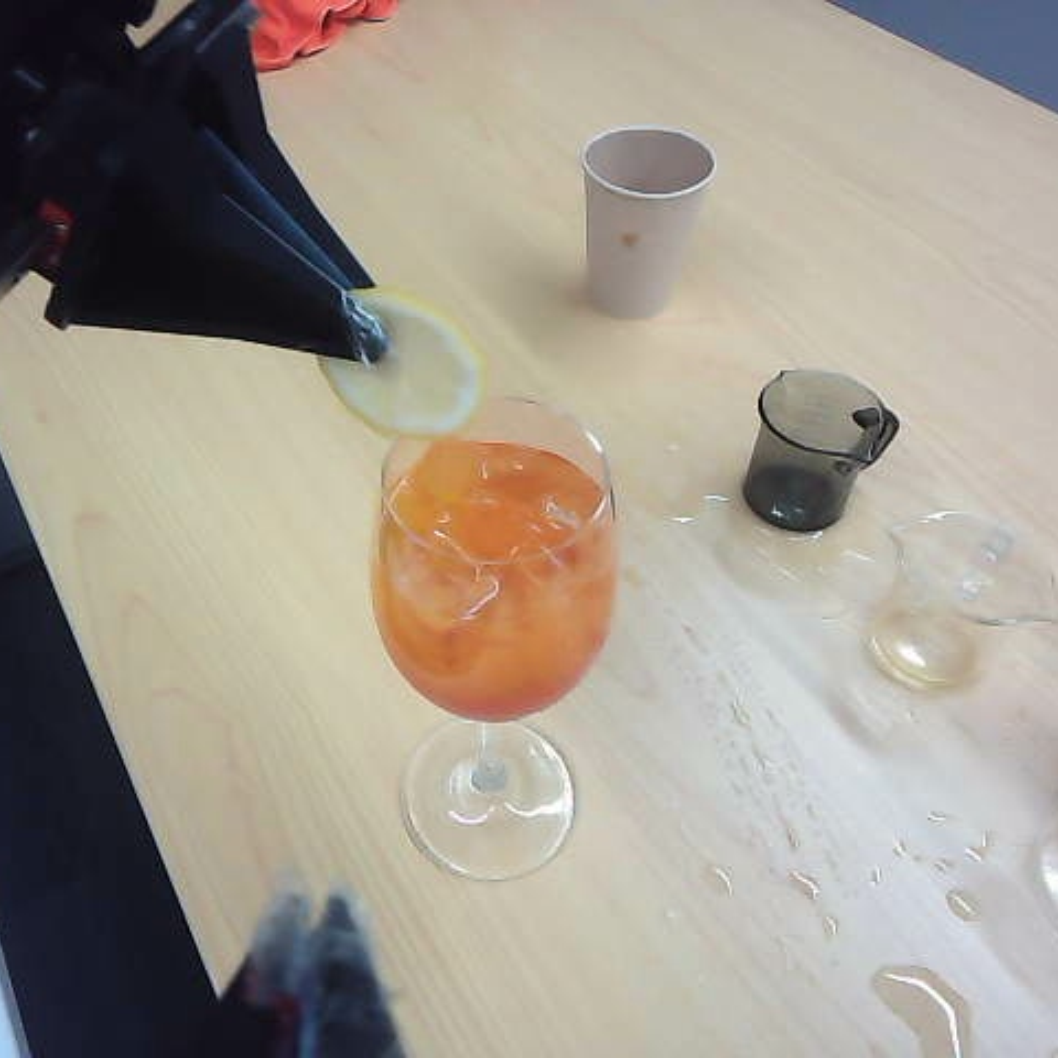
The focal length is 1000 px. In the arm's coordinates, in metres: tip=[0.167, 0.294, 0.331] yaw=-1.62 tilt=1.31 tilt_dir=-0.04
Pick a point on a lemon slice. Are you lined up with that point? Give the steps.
Lemon slice: pixel (422, 391)
Going straight down, the gripper lands: below the image
Gap right in the image ≈ 0.005 m
Gap up in the image ≈ 0.173 m
Image right, in the arm's axes = (cos(yaw), sin(yaw)) = (cos(-1.62), sin(-1.62)) = (-0.049, -0.999)
Image up, in the arm's axes = (-sin(yaw), cos(yaw)) = (0.999, -0.049)
Move = gap right × image right + gap up × image up = 0.005 × (-0.049, -0.999) + 0.173 × (0.999, -0.049) = (0.173, -0.013) m
Goal = tip + move = (0.167, 0.294) + (0.173, -0.013) = (0.340, 0.281) m
Distance to move = √(0.173² + (-0.013)²) = 0.173 m
Lined up (within 0.02 m)? 0.173 ≥ 0.02, so no
